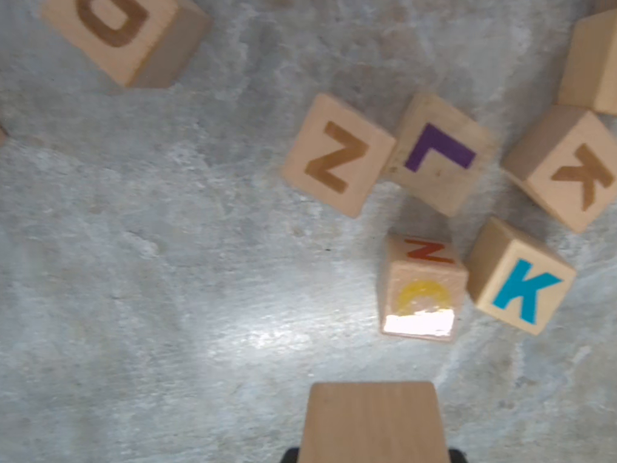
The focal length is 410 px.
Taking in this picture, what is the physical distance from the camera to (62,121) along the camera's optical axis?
7.00 inches

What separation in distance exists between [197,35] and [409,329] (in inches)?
4.97

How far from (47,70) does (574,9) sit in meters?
0.198

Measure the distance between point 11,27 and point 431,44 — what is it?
0.496 ft

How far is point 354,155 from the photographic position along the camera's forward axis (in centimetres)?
13.6

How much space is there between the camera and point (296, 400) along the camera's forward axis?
0.673 ft

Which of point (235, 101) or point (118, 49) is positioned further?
point (235, 101)

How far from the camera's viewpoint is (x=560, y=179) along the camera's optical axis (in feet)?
0.421

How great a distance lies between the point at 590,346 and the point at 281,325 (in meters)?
0.150

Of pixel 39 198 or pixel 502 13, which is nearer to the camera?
pixel 502 13

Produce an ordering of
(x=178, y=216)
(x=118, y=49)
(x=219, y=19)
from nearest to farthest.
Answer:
(x=118, y=49), (x=219, y=19), (x=178, y=216)

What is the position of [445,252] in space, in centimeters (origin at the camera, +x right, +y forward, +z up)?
(5.5, 15.8, -0.8)

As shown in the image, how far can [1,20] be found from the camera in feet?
0.557

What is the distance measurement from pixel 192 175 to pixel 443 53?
4.31 inches

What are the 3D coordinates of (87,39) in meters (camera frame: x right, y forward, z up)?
(-0.064, 0.138, 0.054)

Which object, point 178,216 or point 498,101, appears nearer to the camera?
point 498,101

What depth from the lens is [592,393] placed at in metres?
0.185

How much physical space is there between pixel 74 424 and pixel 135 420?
0.029m

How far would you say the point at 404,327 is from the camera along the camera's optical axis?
154mm

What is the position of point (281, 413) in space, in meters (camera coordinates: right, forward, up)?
(-0.012, 0.208, -0.085)

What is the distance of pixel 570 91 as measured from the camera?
137mm

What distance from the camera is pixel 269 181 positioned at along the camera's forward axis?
0.174 metres

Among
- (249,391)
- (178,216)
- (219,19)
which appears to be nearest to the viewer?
(219,19)
